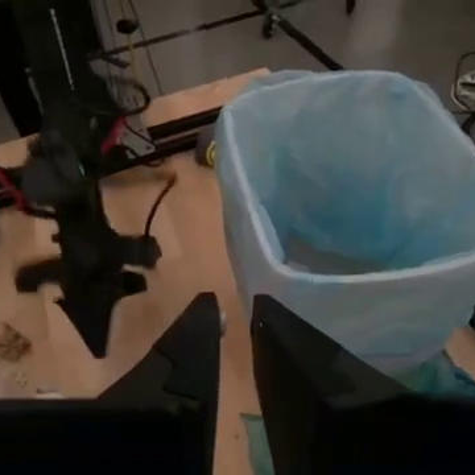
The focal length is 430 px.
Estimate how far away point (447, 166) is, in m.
0.349
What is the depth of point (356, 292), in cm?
28.1
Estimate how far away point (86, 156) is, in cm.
45.2
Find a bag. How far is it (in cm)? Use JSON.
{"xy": [379, 228], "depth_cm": 43.2}
